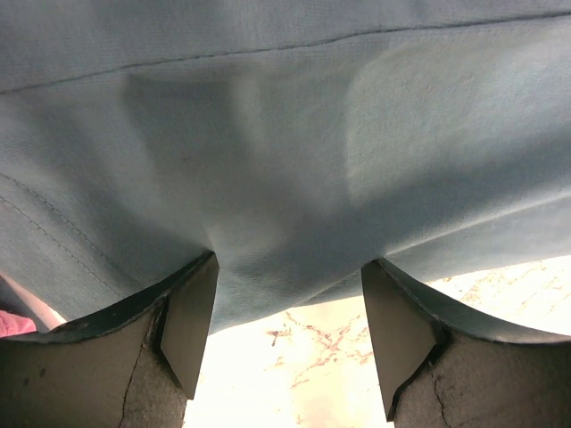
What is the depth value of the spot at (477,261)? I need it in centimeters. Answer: It's about 17.4 cm away.
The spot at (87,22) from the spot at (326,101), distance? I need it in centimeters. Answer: 7.1 cm
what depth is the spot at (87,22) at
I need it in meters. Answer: The spot at (87,22) sits about 0.092 m away.
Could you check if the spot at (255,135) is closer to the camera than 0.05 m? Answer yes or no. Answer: no
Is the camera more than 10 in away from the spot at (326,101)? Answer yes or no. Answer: no
